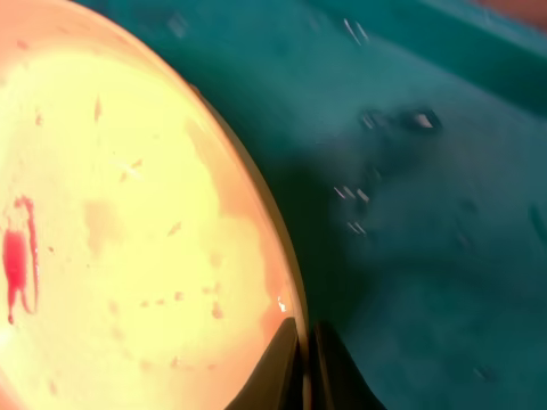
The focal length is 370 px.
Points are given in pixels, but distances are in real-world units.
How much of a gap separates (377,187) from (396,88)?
0.033m

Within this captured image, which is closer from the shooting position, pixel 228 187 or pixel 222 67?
pixel 228 187

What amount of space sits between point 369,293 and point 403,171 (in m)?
0.044

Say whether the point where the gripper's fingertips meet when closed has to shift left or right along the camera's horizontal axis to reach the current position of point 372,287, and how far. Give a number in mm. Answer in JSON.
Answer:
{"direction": "right", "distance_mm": 26}

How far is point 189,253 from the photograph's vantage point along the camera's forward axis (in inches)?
4.22

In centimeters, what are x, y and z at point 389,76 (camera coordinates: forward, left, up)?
(11.8, -3.8, 4.2)

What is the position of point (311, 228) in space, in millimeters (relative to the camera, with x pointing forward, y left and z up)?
(131, -14, -8)

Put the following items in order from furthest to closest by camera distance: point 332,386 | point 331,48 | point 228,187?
point 331,48, point 228,187, point 332,386

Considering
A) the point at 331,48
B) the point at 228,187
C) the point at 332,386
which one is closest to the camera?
the point at 332,386

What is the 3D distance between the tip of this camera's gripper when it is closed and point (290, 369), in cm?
2.8

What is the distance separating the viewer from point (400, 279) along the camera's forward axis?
4.84 inches

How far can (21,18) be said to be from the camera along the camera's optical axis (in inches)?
4.58

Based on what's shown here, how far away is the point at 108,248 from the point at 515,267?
12.8 cm

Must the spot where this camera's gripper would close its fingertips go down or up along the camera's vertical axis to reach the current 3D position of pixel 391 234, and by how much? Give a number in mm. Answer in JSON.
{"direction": "up", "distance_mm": 25}

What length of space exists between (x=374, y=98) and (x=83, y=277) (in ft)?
0.365

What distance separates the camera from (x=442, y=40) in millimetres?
110

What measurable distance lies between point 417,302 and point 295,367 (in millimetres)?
67

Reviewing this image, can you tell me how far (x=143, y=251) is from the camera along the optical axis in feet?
0.370

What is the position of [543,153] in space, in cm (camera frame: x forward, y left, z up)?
(10.6, -8.3, 1.6)

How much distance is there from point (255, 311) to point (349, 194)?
0.051 metres

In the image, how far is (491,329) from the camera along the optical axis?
11.6 centimetres

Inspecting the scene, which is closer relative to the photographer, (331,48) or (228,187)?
(228,187)

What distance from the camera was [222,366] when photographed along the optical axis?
111 millimetres

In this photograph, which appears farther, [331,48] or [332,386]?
[331,48]

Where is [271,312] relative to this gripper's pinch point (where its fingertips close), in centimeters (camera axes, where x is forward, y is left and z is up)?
(0.6, 0.8, 0.5)

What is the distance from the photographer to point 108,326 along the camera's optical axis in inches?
4.88

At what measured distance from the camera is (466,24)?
10.5 cm
